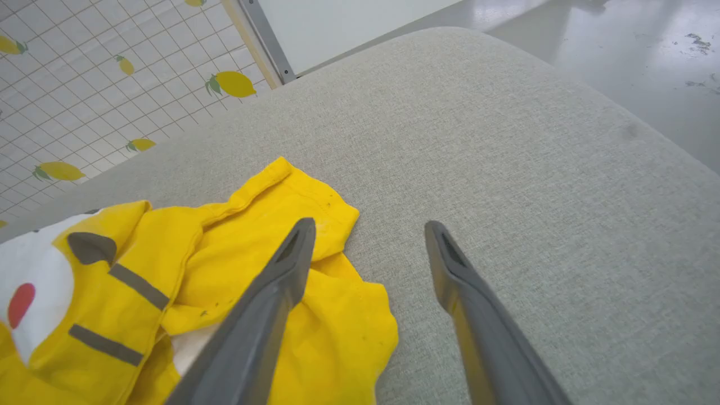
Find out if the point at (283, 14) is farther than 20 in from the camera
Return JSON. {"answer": true}
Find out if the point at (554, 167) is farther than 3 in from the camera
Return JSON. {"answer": true}
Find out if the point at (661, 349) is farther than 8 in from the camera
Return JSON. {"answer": false}
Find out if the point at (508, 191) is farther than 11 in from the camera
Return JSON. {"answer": false}
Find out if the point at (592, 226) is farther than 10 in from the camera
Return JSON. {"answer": false}
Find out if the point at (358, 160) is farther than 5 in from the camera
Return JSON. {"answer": true}
